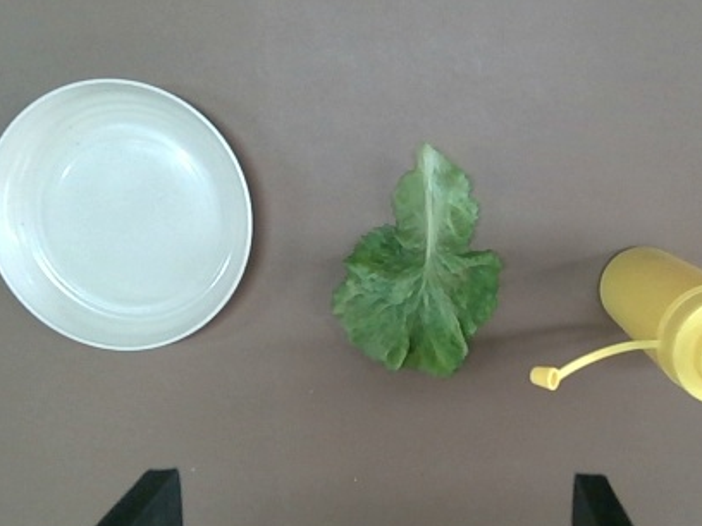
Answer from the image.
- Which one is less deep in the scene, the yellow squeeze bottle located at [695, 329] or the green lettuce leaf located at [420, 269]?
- the yellow squeeze bottle
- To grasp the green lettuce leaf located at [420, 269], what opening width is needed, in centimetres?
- ~11.0 centimetres
